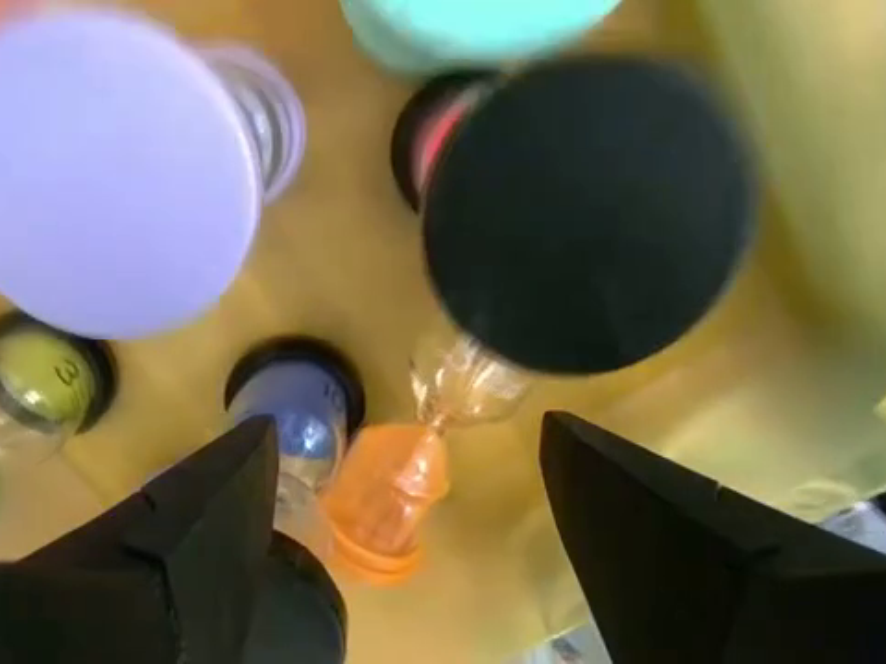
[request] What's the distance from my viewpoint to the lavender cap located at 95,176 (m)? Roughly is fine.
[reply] About 0.08 metres.
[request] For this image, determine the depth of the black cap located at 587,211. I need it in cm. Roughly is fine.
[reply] About 8 centimetres.
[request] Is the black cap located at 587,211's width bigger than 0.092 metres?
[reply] No.
